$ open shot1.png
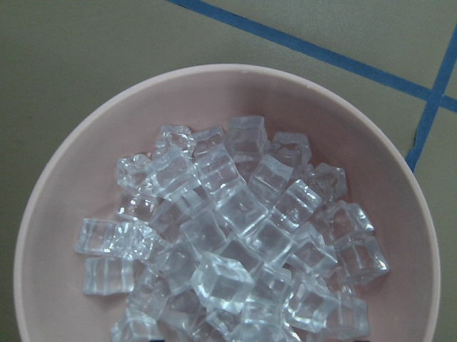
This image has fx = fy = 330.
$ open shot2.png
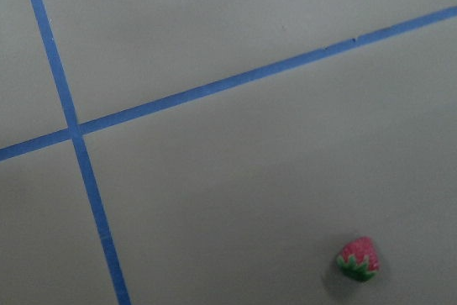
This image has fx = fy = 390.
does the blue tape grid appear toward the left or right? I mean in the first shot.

Right

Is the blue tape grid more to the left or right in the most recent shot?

Left

